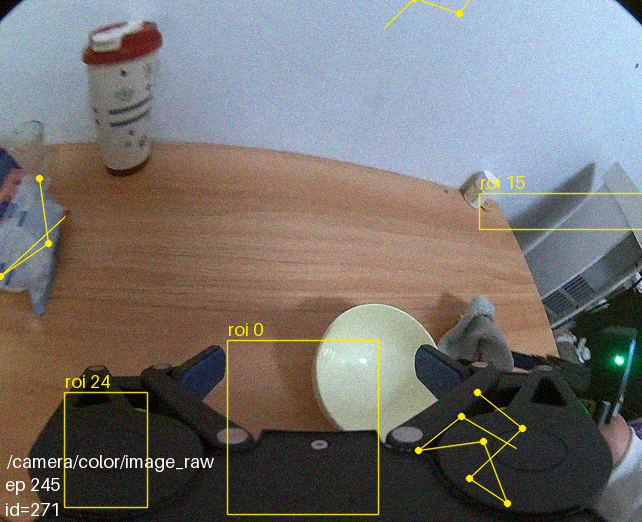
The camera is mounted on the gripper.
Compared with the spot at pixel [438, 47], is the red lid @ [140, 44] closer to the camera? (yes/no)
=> Yes
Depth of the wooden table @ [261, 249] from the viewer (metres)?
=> 0.314
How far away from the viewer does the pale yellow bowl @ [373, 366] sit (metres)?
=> 0.272
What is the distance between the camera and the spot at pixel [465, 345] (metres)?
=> 0.296
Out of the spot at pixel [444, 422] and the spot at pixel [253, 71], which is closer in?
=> spot at pixel [444, 422]
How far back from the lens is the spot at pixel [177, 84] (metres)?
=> 0.271
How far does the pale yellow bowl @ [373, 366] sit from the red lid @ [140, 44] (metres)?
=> 0.373
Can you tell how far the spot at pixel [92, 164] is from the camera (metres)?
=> 0.293
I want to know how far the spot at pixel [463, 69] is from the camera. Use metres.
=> 0.285
